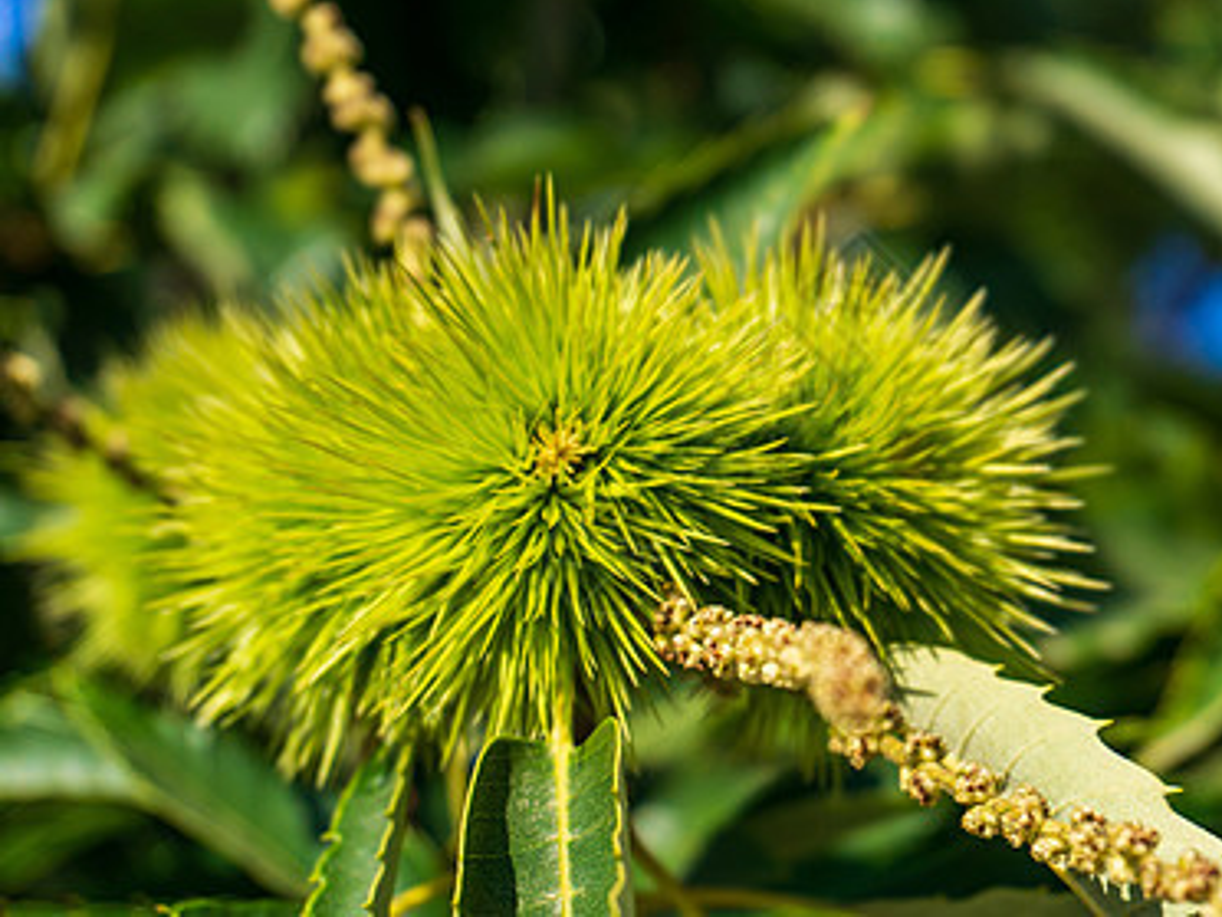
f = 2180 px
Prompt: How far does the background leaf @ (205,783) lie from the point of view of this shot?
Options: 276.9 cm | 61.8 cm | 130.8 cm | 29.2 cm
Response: 29.2 cm

